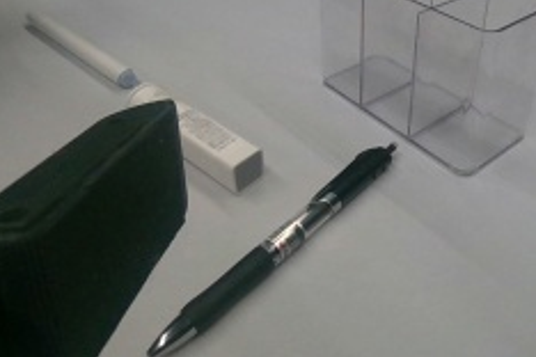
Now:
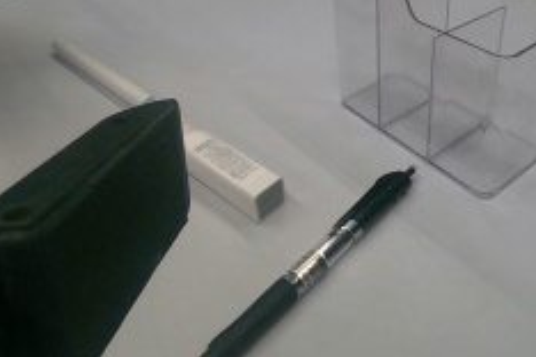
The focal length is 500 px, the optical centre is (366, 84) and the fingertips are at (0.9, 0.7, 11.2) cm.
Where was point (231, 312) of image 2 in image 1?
[207, 279]
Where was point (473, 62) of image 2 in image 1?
[456, 47]
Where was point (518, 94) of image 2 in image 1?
[500, 76]
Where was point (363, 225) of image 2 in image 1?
[342, 198]
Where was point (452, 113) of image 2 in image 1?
[434, 95]
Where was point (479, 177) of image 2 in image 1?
[459, 156]
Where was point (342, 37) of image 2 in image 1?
[326, 14]
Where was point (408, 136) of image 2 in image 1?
[390, 115]
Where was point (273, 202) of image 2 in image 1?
[252, 174]
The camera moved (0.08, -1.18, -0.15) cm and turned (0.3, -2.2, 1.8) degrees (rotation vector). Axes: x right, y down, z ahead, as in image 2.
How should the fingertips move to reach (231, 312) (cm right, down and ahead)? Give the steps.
Same point in image 1: (207, 279)
Lens distortion: small
With the camera's turn undone = (207, 279) rotated by (-0.3, 2.2, -1.8) degrees = (234, 284)
Disparity in y = 284 - 312 = -28 px
Pixels from centre = 284 - 84 = 200 px
Depth = (focal length * move down - pixels from centre * move ahead) / disparity = (500 * (-1.18) - 200 * (-0.15)) / (-28) = (-590 - (-30)) / (-28) = -560 / (-28) = 20.0 cm
Right of the camera = (x - centre x) * depth / focal length = (231 - 366) * 20.0 / 500 = -5.4 cm
Down from the camera = (y - centre y) * depth / focal length = (312 - 84) * 20.0 / 500 = 9.1 cm
From the fingertips = (right, down, depth) - fingertips = (-5.4, 9.1, 20.0) - (0.9, 0.7, 11.2) = (-6.3, 8.4, 8.8) cm
Between the fingers? no
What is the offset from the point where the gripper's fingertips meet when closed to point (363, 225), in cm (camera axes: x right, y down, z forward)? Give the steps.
Same point in image 1: (342, 198)
Lens distortion: small
With the camera's turn undone = (342, 198) rotated by (-0.3, 2.2, -1.8) degrees = (365, 201)
Disparity in y = 201 - 225 = -24 px
Pixels from centre = 201 - 84 = 117 px
Depth = (focal length * move down - pixels from centre * move ahead) / disparity = (500 * (-1.18) - 117 * (-0.15)) / (-24) = (-590 - (-17.55)) / (-24) = -572.45 / (-24) = 23.9 cm
Right of the camera = (x - centre x) * depth / focal length = (363 - 366) * 23.9 / 500 = -0.1 cm
Down from the camera = (y - centre y) * depth / focal length = (225 - 84) * 23.9 / 500 = 6.7 cm
From the fingertips = (right, down, depth) - fingertips = (-0.1, 6.7, 23.9) - (0.9, 0.7, 11.2) = (-1.0, 6.0, 12.7) cm
Between the fingers? no
